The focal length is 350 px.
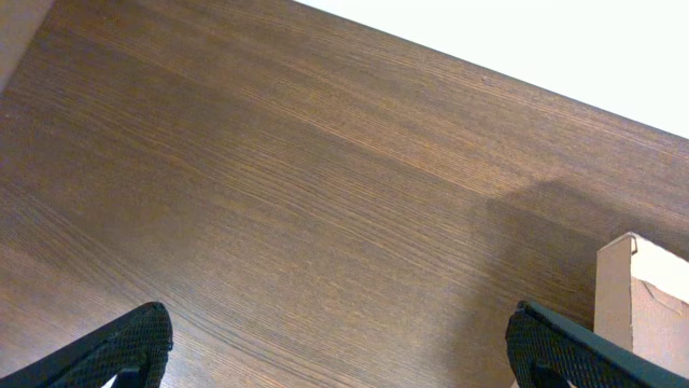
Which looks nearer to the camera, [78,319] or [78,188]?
[78,319]

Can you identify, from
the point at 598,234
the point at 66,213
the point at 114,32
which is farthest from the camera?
the point at 114,32

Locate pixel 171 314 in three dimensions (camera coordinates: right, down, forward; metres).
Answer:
(-0.201, 0.137, 0.399)

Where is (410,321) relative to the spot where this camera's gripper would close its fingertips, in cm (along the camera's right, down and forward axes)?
(7.2, 10.6, 29.0)

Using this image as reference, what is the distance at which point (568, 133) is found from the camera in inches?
16.15

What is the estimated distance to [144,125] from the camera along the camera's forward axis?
43.9 centimetres

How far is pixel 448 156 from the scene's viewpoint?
1.355 ft

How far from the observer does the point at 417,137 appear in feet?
1.374

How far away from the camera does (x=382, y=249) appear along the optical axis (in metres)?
0.400

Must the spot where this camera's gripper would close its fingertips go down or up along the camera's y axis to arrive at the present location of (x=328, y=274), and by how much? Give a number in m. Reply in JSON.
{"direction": "down", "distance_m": 0.056}

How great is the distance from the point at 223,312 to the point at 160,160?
0.659 ft

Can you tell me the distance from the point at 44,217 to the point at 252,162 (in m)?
0.266

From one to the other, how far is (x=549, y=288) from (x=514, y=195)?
0.109 metres

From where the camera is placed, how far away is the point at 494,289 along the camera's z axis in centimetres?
38.6

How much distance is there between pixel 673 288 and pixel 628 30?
0.247 metres

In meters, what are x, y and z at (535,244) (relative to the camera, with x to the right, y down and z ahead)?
(0.213, 0.055, 0.392)

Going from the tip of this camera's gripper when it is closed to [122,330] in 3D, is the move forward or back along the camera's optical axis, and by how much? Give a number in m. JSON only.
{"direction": "back", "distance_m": 0.020}

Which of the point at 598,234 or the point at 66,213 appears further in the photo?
the point at 66,213

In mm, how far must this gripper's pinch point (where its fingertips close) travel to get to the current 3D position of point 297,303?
317

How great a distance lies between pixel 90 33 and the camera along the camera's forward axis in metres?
0.465

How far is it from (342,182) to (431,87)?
0.524 feet

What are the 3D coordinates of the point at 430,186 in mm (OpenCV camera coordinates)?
(97, -9, 408)

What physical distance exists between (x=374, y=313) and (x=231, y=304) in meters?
0.162

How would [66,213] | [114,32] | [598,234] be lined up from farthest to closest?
[114,32] > [66,213] > [598,234]

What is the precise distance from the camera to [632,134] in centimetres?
40.6

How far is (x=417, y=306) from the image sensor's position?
0.387 metres

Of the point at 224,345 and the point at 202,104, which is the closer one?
the point at 224,345
